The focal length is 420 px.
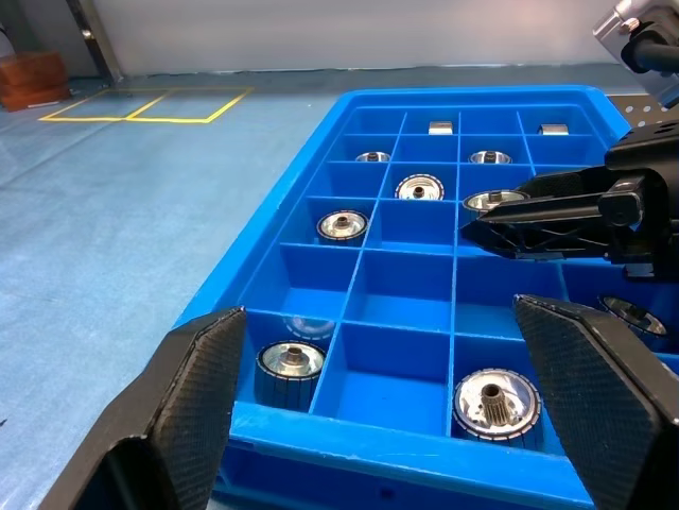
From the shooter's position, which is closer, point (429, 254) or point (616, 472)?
point (616, 472)

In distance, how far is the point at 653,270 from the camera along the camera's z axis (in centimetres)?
18.4

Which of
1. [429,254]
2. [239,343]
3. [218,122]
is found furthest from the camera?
[218,122]

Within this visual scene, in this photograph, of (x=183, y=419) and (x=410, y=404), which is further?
(x=410, y=404)

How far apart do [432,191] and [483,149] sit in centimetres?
8.8

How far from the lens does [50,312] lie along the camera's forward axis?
34.3cm

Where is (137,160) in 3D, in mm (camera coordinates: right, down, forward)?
(-294, -138, 601)

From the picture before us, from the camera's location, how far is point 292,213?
0.292 m

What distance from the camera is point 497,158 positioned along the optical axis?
0.354 metres

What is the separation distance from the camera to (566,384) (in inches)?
3.25

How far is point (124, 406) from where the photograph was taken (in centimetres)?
6.4

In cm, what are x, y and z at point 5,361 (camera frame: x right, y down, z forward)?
(-24.6, 7.7, 30.4)

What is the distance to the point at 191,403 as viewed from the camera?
0.070m

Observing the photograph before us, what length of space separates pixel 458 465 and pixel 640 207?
0.120 meters

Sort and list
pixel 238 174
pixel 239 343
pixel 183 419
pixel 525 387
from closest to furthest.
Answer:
pixel 183 419 < pixel 239 343 < pixel 525 387 < pixel 238 174

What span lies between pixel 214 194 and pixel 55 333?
22.2 cm

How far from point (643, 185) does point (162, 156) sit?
58.7 centimetres

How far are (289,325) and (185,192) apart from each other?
329 millimetres

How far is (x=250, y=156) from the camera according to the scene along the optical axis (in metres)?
0.564

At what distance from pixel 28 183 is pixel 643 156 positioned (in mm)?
692

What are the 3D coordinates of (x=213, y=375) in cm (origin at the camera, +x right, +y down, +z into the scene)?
(-2.5, 2.3, 8.0)

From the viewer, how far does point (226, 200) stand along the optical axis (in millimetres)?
473
